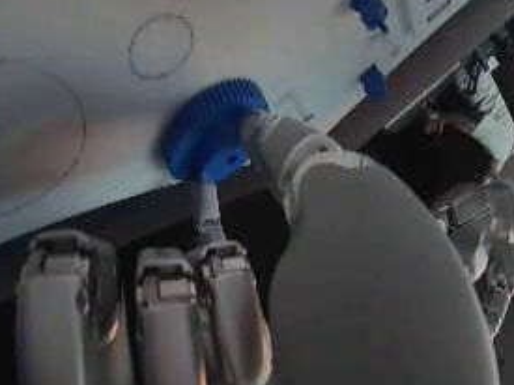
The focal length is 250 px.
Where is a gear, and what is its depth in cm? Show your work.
Location: (214, 133)
Edge pixels: (167, 167), (265, 98)
Size in pixels = sqrt((265 - 167)^2 + (167 - 98)^2) = 120 px
Physical size: about 5.7 cm
Depth = focal length * physical size / size in pixels = 250 * 5.7 / 120 = 11.9 cm
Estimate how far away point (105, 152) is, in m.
0.093
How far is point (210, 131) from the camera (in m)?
0.121
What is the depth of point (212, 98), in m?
0.109
